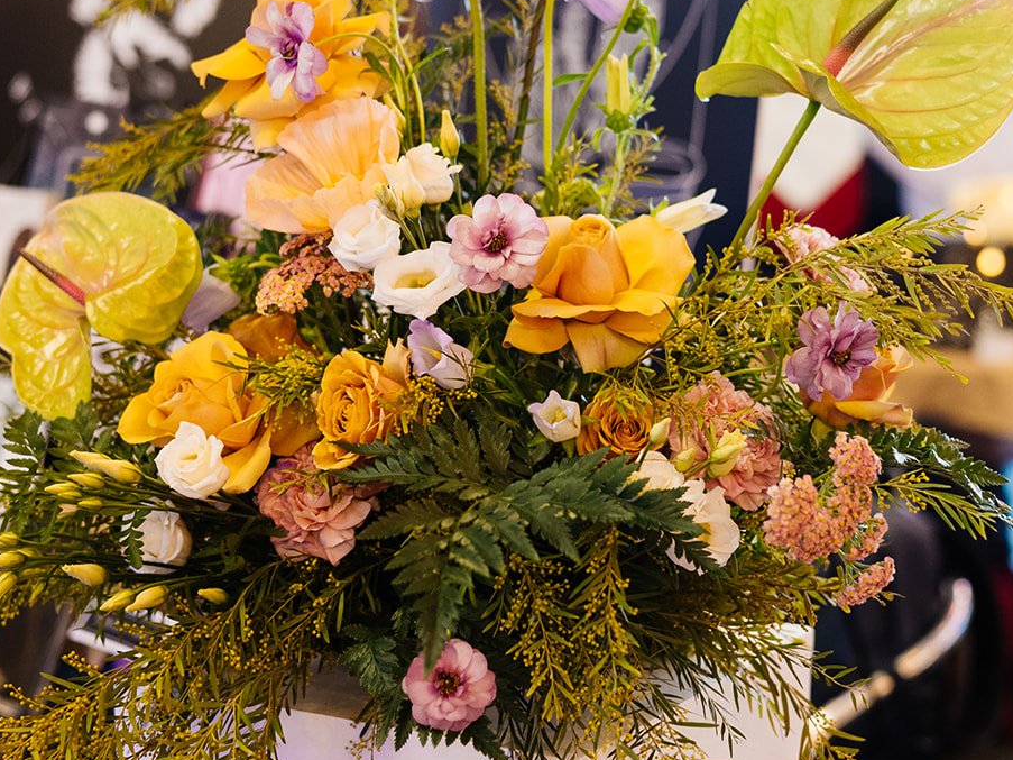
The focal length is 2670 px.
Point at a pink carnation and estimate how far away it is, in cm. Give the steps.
Location: (736, 419)
Edge pixels: (696, 384), (766, 494)
Size in pixels = √((766 - 696)² + (494 - 384)²) = 130 px
Actual size ≈ 8.0 cm
Distance = focal length · actual size / size in pixels = 2670 · 8.0 / 130 = 164.3 cm
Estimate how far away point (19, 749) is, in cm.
164.1
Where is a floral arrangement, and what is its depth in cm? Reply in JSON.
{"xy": [468, 345], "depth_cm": 171.6}
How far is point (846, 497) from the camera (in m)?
1.609
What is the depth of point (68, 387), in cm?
180.8
